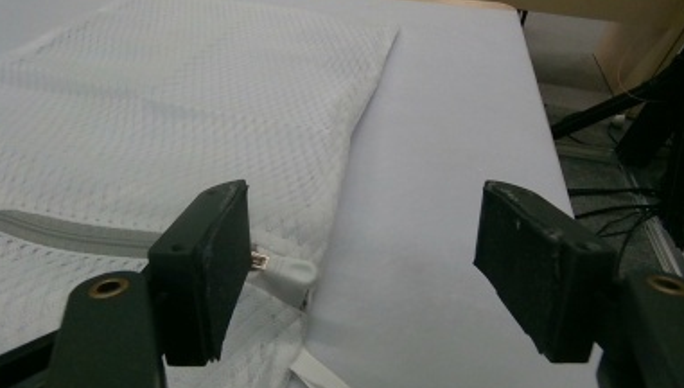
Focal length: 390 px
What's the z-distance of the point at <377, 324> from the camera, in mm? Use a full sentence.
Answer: The point at <377, 324> lies at roughly 155 mm from the camera.
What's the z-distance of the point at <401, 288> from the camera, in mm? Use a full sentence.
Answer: The point at <401, 288> lies at roughly 166 mm from the camera.
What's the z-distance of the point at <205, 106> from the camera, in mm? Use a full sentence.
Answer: The point at <205, 106> lies at roughly 263 mm from the camera.
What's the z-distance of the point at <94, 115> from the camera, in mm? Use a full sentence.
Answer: The point at <94, 115> lies at roughly 253 mm from the camera.
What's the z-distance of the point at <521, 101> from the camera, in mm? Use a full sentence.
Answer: The point at <521, 101> lies at roughly 273 mm from the camera.
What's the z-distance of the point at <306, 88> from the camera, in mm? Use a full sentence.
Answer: The point at <306, 88> lies at roughly 280 mm from the camera.
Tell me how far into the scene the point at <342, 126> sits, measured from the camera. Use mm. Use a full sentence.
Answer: The camera sees the point at <342, 126> at a depth of 248 mm.
